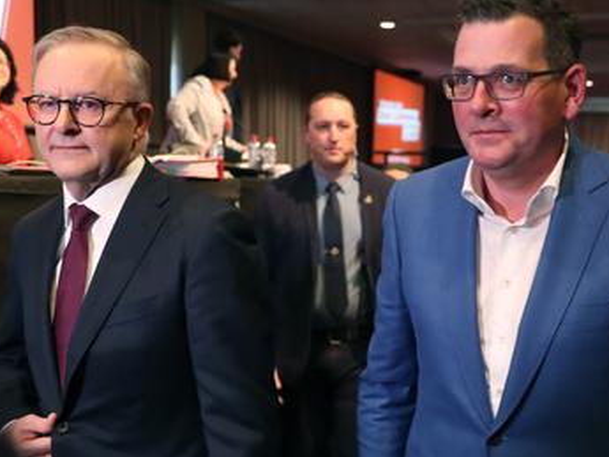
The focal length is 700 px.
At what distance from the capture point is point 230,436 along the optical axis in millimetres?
1358

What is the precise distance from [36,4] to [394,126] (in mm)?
8841

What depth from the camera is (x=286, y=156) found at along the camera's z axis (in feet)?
34.0

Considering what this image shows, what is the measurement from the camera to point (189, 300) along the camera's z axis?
4.43 feet

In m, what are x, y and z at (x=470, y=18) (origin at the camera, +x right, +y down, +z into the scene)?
(0.34, -0.43, 1.40)

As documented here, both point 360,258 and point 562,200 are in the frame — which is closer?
point 562,200

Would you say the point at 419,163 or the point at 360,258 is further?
the point at 419,163

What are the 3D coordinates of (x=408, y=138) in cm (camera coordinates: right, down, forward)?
(215, -187, 1434)

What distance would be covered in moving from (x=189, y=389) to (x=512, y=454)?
627 millimetres

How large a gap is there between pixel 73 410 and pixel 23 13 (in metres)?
4.77

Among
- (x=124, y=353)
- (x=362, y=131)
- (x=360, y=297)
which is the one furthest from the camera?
(x=362, y=131)

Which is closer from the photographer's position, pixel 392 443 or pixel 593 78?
pixel 392 443

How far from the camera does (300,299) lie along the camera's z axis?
9.28 feet

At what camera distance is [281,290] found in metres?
2.88

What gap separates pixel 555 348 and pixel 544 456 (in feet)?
0.65

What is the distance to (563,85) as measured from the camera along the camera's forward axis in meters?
1.38

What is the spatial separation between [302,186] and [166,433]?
1726mm

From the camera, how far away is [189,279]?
1356 millimetres

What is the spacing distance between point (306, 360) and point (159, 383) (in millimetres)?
1502

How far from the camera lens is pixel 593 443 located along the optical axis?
1284 mm

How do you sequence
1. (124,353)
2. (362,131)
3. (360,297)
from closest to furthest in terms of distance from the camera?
(124,353) → (360,297) → (362,131)

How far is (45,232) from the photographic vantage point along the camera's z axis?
1523 millimetres

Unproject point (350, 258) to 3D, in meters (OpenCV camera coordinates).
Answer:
(0.19, 0.12, 2.90)
